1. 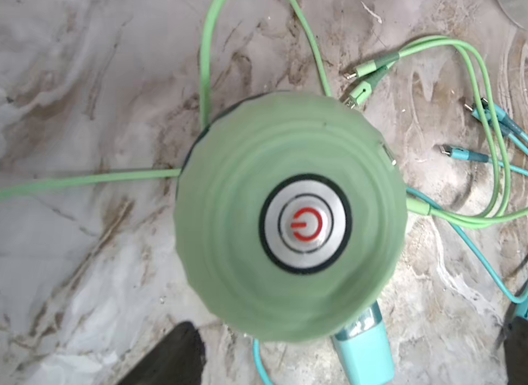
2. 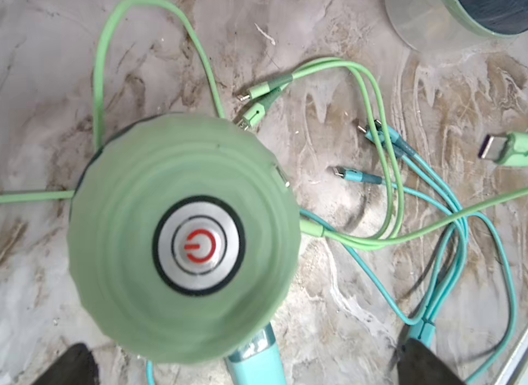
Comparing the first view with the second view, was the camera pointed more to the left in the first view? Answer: Yes
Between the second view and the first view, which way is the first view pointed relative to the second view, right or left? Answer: Left
